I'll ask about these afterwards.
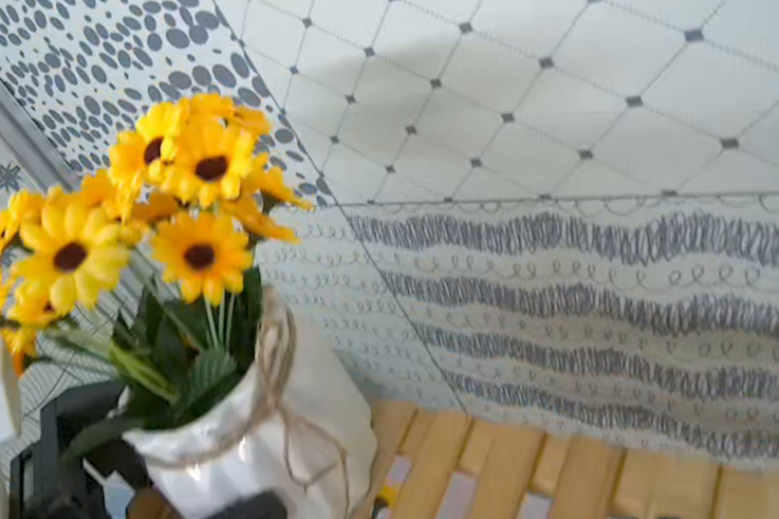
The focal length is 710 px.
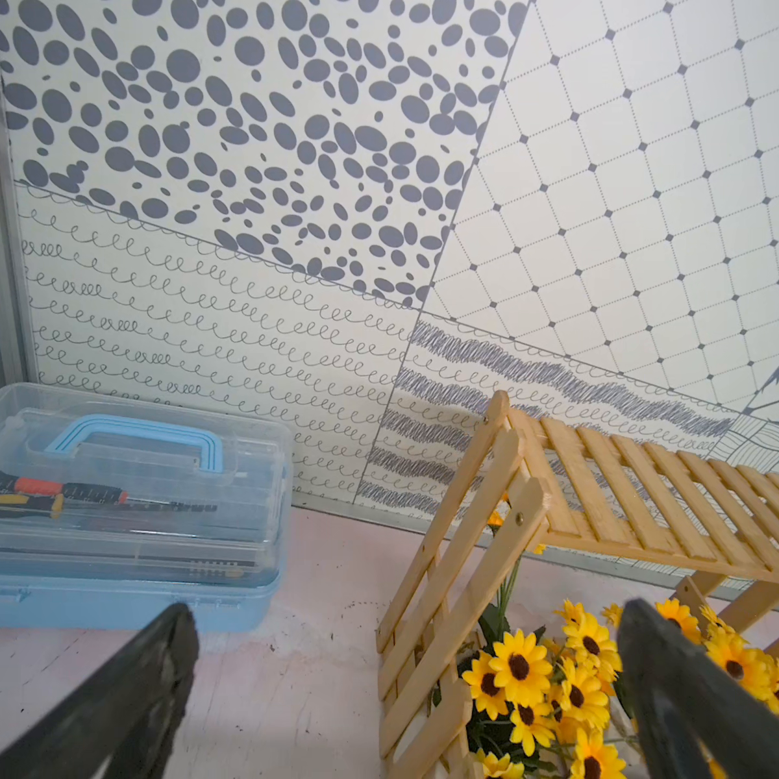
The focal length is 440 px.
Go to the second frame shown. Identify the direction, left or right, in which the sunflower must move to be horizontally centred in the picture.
left
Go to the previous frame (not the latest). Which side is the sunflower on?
left
